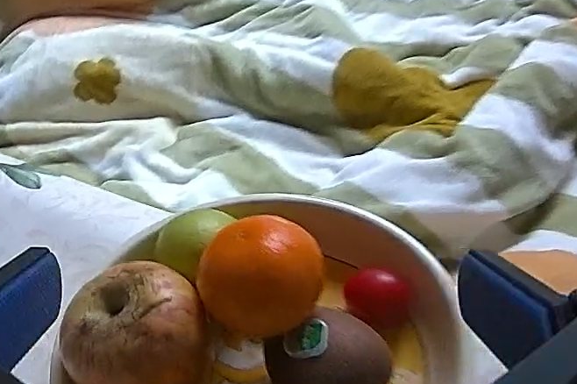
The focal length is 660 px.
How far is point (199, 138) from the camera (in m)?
0.744
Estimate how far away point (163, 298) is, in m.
0.268
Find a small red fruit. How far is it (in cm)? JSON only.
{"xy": [374, 295], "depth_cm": 30.8}
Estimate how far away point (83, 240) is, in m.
0.393
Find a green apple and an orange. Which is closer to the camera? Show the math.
Green apple: pixel (180, 244), depth ~ 31.8 cm
Orange: pixel (262, 267), depth ~ 26.8 cm
Comparison: 26.8 < 31.8
Closer: orange
